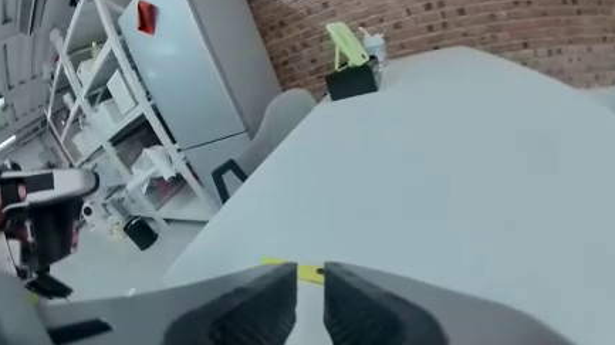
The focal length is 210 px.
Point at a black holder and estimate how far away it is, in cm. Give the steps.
Pixel: (351, 83)
Endpoints: (326, 86), (373, 76)
Size in the image = sqrt((373 - 326)^2 + (86 - 76)^2) = 48 px
Real size: about 13.9 cm
Distance from the camera = focal length * real size / size in the image = 210 * 13.9 / 48 = 60.8 cm
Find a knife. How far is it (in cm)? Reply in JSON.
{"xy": [308, 273], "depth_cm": 17.0}
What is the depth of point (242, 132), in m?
0.982
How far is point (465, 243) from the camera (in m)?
0.143
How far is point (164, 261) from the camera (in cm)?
140.4
